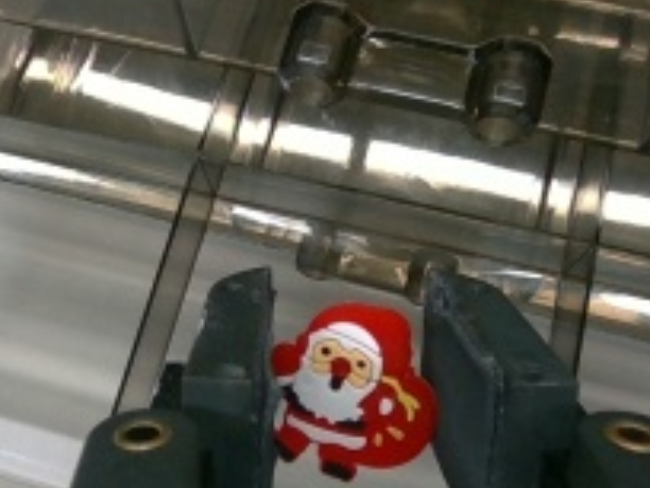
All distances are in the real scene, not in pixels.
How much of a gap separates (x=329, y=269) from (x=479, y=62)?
0.087 meters

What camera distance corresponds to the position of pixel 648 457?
66mm

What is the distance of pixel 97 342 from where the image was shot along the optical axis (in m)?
0.168

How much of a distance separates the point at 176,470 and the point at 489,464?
34 mm

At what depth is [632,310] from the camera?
16.6cm

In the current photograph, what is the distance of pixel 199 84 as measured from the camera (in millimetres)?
197

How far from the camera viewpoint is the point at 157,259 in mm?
177

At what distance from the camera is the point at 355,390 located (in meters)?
0.090

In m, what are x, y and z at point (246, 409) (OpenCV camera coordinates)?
(-0.008, 0.018, 0.073)

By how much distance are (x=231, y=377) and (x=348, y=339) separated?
0.022 m

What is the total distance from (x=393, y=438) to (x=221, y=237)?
99mm

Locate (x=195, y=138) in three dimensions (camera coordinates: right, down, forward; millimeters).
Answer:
(-36, -29, 191)

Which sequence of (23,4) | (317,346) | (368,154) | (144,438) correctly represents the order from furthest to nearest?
(368,154), (23,4), (317,346), (144,438)

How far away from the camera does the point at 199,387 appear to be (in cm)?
7.2

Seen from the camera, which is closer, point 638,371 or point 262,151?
point 638,371

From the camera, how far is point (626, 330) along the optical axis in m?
0.168

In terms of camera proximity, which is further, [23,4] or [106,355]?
[106,355]

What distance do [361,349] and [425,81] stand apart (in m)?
0.036

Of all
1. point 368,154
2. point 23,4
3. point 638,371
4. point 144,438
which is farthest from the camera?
point 368,154

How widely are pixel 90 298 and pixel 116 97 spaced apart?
0.059 m

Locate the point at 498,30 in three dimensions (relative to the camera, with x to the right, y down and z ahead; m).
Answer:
(0.022, -0.027, 0.090)

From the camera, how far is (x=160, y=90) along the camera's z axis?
0.643 feet

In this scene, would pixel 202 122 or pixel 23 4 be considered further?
pixel 202 122
